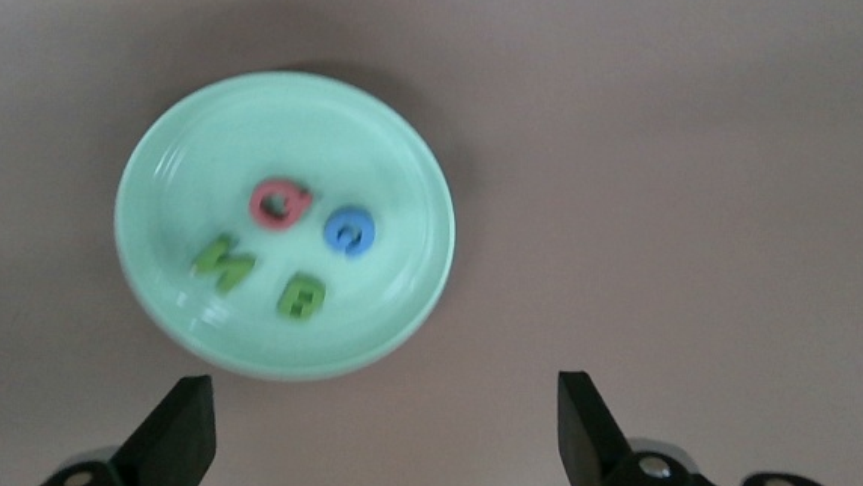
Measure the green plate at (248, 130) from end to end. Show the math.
Actual span ≈ 19.8 cm
Opposite edges: (115, 225), (454, 225)
Apparent span = 454 - 115 = 339 px
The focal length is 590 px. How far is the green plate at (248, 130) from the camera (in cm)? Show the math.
Distance = focal length × actual span / apparent span = 590 × 19.8 / 339 = 34.5 cm
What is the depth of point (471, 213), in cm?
37.7
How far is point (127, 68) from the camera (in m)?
0.333
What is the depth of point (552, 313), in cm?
40.6
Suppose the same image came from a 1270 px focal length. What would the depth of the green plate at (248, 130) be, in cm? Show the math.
Distance = focal length × actual span / apparent span = 1270 × 19.8 / 339 = 74.2 cm
